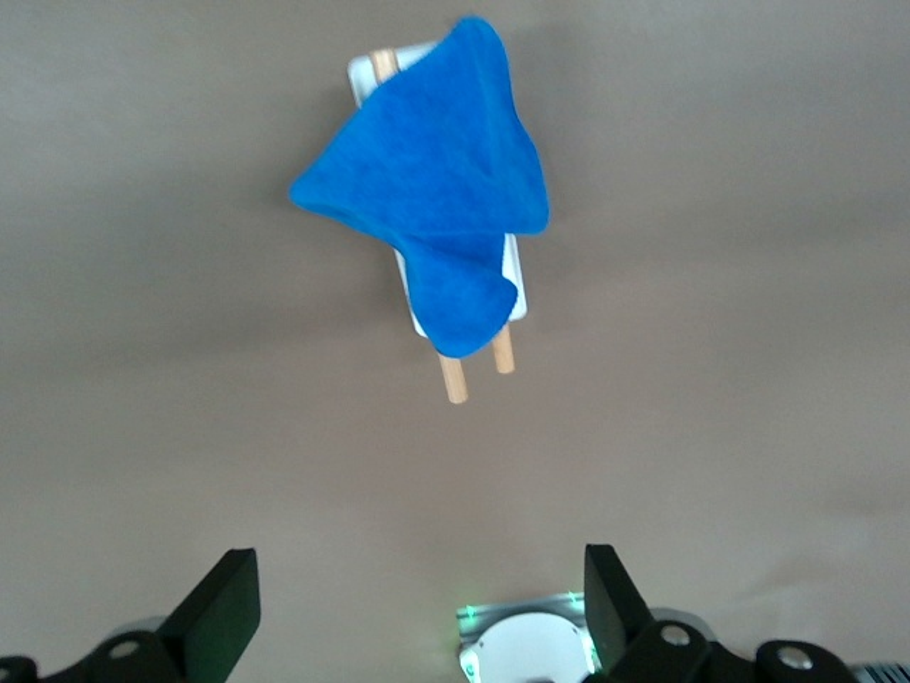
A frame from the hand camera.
Along the gripper's pointing direction, the towel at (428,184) lies ahead of the fingertips by 17.5 cm.
To be level with the rack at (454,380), the gripper must still advance 24.7 cm.
In tool coordinates, the vertical delta from the gripper's pointing axis to the rack is 1.6 cm up.
With respect to the gripper tips, the lateral displacement of the rack is 0.6 cm right.
